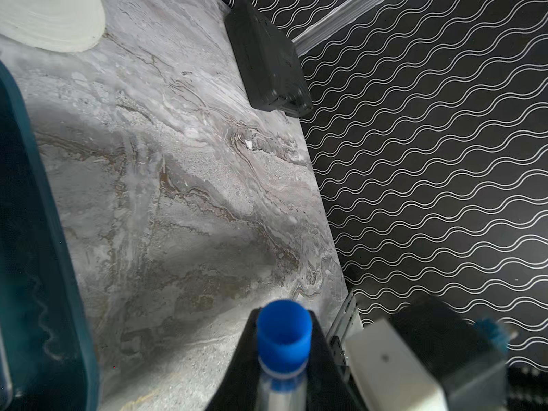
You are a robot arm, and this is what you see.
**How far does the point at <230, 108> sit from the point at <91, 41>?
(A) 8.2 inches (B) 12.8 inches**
A

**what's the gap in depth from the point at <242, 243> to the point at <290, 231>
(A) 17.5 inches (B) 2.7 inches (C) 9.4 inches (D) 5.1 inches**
D

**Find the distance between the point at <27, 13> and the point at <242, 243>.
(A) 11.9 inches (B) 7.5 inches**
A

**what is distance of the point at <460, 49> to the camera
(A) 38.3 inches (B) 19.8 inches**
B

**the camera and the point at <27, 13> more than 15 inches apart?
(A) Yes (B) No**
B

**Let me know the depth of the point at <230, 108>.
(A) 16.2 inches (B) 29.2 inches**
A

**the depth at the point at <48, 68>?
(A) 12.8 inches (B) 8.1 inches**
B

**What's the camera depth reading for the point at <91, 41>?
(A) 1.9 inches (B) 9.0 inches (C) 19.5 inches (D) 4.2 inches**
B

